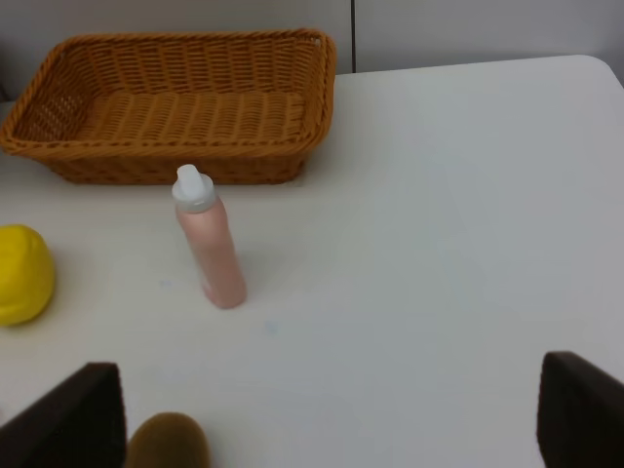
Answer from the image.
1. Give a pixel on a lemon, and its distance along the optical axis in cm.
(21, 273), 43.6 cm
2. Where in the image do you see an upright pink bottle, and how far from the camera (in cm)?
(210, 239), 40.3 cm
